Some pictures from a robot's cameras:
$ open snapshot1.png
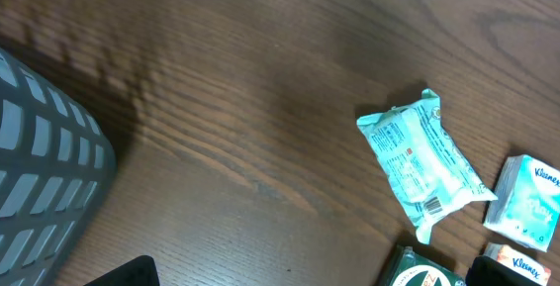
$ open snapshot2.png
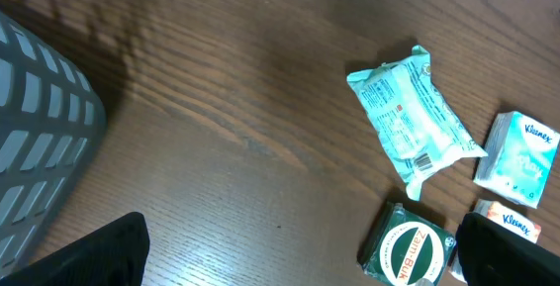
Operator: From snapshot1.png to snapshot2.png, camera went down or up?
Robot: down
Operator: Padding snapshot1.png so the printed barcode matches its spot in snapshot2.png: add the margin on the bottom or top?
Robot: bottom
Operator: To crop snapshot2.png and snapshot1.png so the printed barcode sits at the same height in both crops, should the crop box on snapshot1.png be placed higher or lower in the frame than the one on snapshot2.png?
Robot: lower
